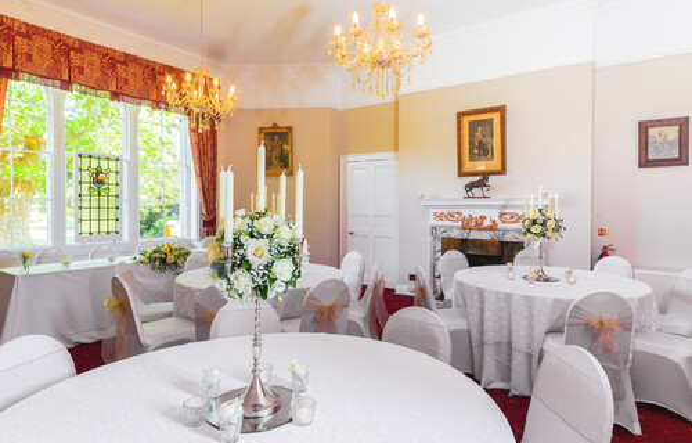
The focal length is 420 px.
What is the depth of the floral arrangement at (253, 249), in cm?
127.8
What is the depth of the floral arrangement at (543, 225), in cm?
338.7
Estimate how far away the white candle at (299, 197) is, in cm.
134.9
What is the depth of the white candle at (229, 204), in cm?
123.0
